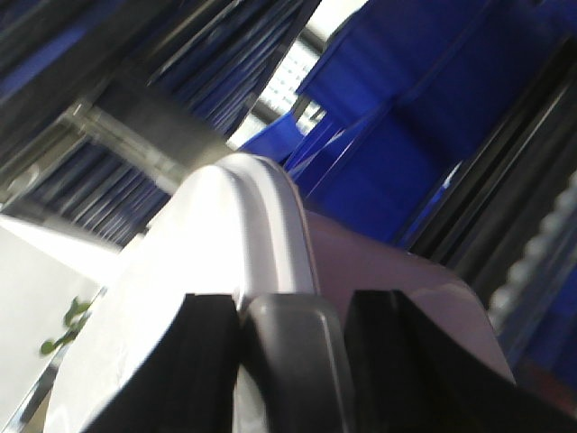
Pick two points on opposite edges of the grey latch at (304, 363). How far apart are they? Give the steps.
True size ≈ 2.5 cm
Edge pixels: (243, 365), (348, 362)
Size in pixels = √((348 - 243)² + (365 - 362)²) = 105 px
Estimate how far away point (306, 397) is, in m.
0.093
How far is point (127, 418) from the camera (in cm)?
7.1
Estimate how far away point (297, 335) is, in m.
0.102
